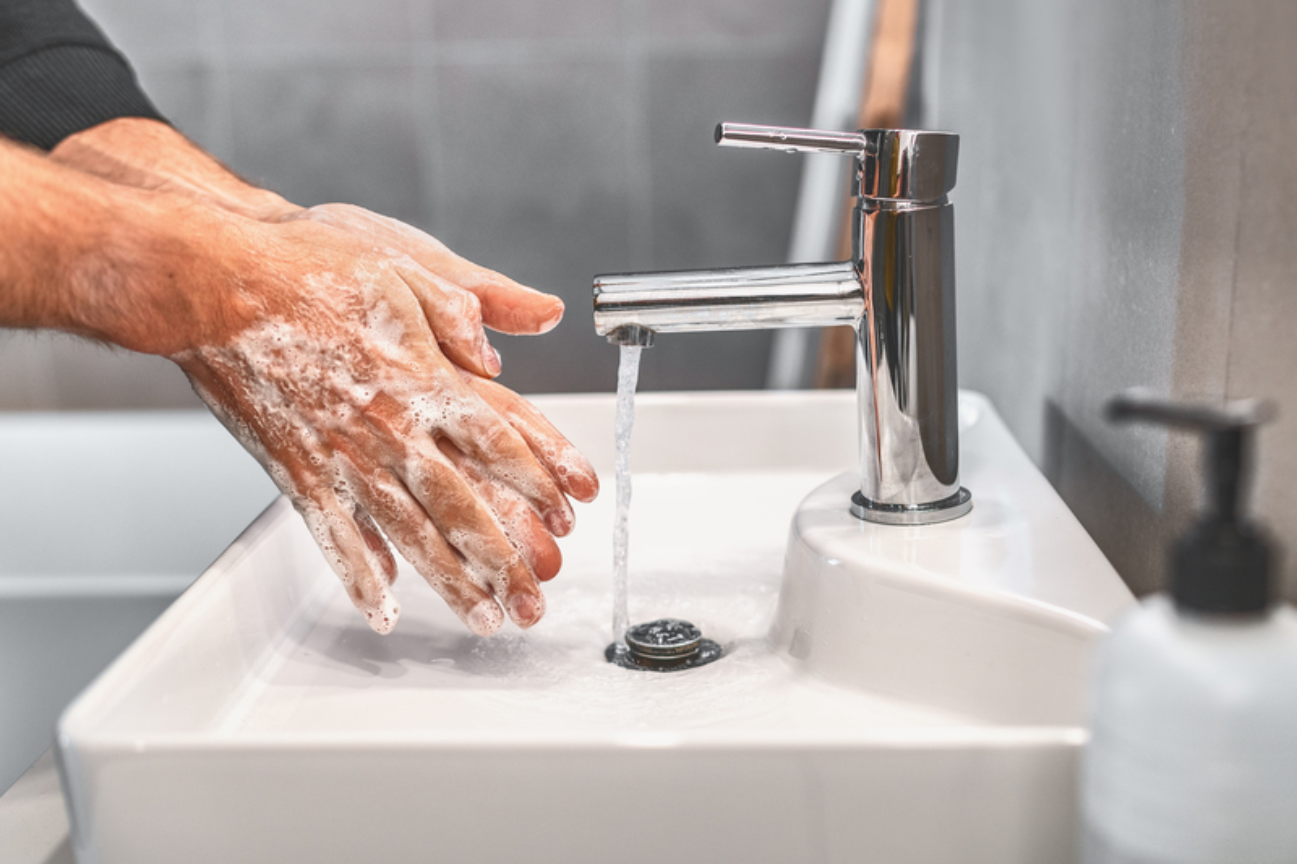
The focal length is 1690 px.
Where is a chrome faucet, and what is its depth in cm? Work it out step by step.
Pixel: (858, 299)
Opposite edges: (731, 124), (971, 506)
Size in the image = √((971 - 731)² + (506 - 124)²) = 451 px
Actual size ≈ 20.7 cm
Distance = focal length · actual size / size in the image = 1690 · 20.7 / 451 = 77.6 cm
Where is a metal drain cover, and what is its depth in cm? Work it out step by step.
Pixel: (663, 647)
Opposite edges: (603, 652), (719, 645)
Size in the image = √((719 - 603)² + (652 - 645)²) = 116 px
Actual size ≈ 5.5 cm
Distance = focal length · actual size / size in the image = 1690 · 5.5 / 116 = 80.1 cm
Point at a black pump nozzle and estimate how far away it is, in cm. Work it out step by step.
Pixel: (1223, 527)
Opposite edges: (1194, 406), (1236, 613)
Size in the image = √((1236 - 1194)² + (613 - 406)²) = 211 px
Actual size ≈ 6.3 cm
Distance = focal length · actual size / size in the image = 1690 · 6.3 / 211 = 50.5 cm
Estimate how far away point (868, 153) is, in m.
0.760
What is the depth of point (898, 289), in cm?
77.1
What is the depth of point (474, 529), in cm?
75.7
